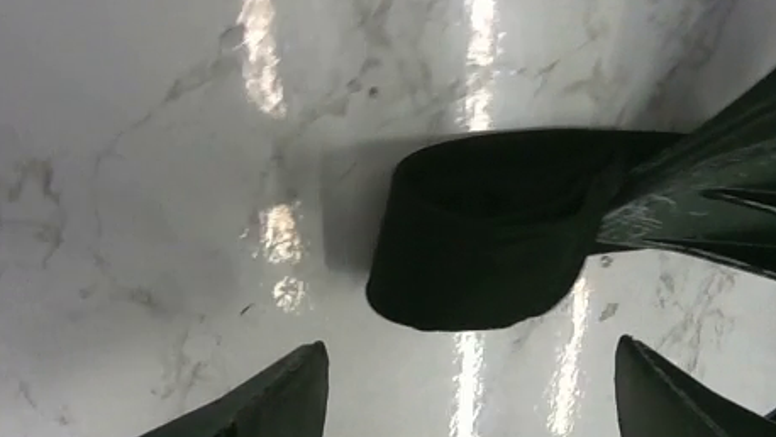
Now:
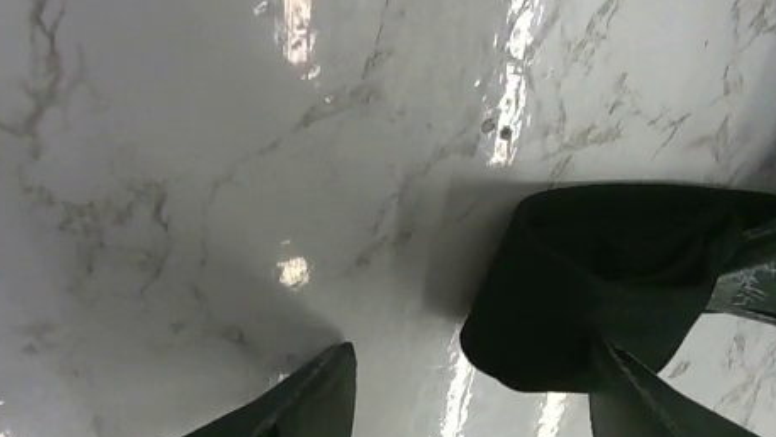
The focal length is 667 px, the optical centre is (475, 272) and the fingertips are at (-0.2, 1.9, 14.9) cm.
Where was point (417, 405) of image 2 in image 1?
[338, 358]
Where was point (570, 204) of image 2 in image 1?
[451, 157]
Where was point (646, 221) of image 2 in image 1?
[529, 163]
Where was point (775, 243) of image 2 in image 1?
[659, 172]
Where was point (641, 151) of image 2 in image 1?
[515, 100]
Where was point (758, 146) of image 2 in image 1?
[638, 87]
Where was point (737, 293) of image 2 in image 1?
[634, 225]
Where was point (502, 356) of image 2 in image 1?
[413, 308]
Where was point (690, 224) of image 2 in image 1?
[574, 165]
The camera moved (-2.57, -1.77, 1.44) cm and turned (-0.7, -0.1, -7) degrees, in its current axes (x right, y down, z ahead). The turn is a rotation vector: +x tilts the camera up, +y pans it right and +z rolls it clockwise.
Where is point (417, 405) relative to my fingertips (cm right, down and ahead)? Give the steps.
In image 1: (338, 358)
Lens distortion: small
Corrected for the turn = (338, 358) rotated by (0.7, 0.1, 7) degrees = (330, 332)
Disparity in x = 330 - 417 = -87 px
Pixels from centre = 330 - 475 = -145 px
Depth = (focal length · move right - pixels from centre · move ahead) / disparity = (667 · (-2.57) - (-145) · 1.44) / (-87) = (-1714.19 - (-208.8)) / (-87) = -1505.39 / (-87) = 17.3 cm
Right of the camera = (x - centre x) · depth / focal length = (417 - 475) · 17.3 / 667 = -1.5 cm
Down from the camera = (y - centre y) · depth / focal length = (405 - 272) · 17.3 / 667 = 3.4 cm
From the fingertips = (right, down, depth) - fingertips = (-1.5, 3.4, 17.3) - (-0.2, 1.9, 14.9) = (-1.3, 1.5, 2.4) cm
Would the fingertips close on that exact spot? no
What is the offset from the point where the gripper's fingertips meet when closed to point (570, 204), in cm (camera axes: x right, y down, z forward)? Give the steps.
In image 1: (451, 157)
Lens distortion: small
Corrected for the turn = (451, 157) rotated by (0.7, 0.1, 7) degrees = (467, 147)
Disparity in x = 467 - 570 = -103 px
Pixels from centre = 467 - 475 = -8 px
Depth = (focal length · move right - pixels from centre · move ahead) / disparity = (667 · (-2.57) - (-8) · 1.44) / (-103) = (-1714.19 - (-11.52)) / (-103) = -1702.67 / (-103) = 16.5 cm
Right of the camera = (x - centre x) · depth / focal length = (570 - 475) · 16.5 / 667 = 2.4 cm
Down from the camera = (y - centre y) · depth / focal length = (204 - 272) · 16.5 / 667 = -1.7 cm
From the fingertips = (right, down, depth) - fingertips = (2.4, -1.7, 16.5) - (-0.2, 1.9, 14.9) = (2.6, -3.6, 1.6) cm
Would the fingertips close on that exact spot? no
